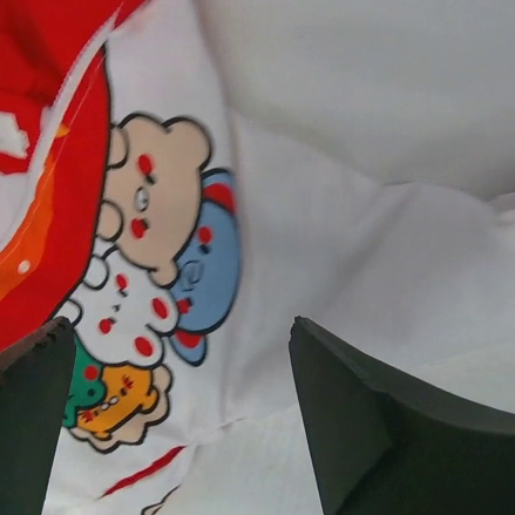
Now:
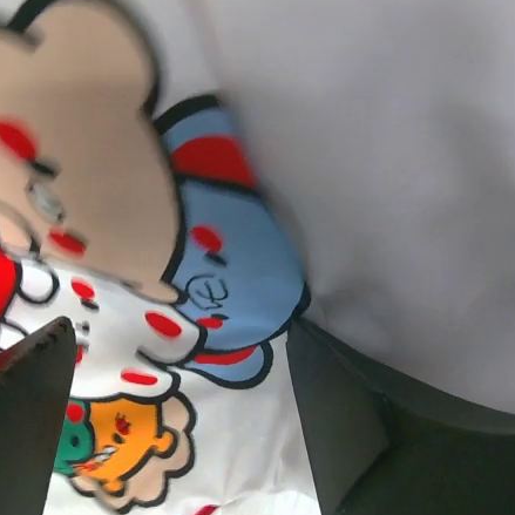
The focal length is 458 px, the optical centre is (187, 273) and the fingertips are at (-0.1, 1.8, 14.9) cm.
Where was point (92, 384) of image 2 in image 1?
[111, 350]
